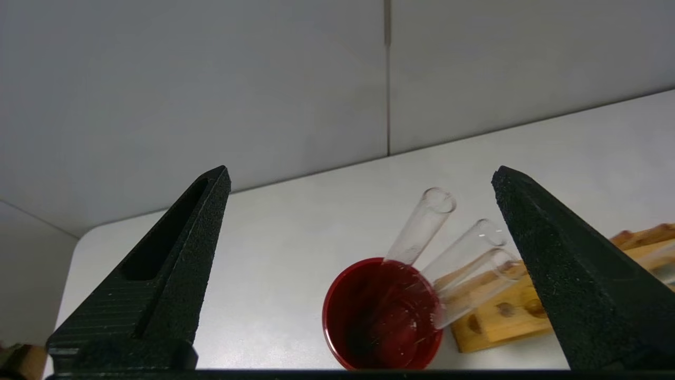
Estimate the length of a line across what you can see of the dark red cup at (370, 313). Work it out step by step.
Actual span: about 7.7 cm
Endpoints: (322, 313), (432, 313)
Span in pixels = 432 - 322 = 110 px
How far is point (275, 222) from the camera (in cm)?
38.3
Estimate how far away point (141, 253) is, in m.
0.081
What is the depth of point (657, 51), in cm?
34.6
